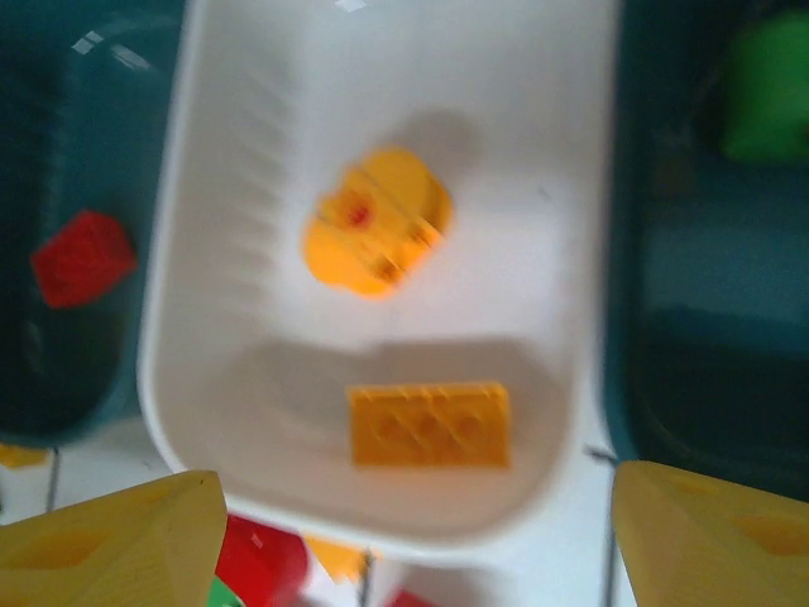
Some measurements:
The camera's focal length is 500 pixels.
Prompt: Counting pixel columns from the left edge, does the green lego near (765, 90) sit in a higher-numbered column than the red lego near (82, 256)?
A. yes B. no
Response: A.

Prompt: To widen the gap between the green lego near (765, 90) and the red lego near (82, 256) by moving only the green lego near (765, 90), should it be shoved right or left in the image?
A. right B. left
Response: A.

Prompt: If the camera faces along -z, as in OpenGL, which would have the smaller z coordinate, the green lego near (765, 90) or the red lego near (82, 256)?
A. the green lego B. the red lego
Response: B.

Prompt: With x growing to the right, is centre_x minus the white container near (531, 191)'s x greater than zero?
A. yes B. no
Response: B.

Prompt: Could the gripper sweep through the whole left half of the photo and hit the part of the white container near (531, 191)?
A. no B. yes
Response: A.

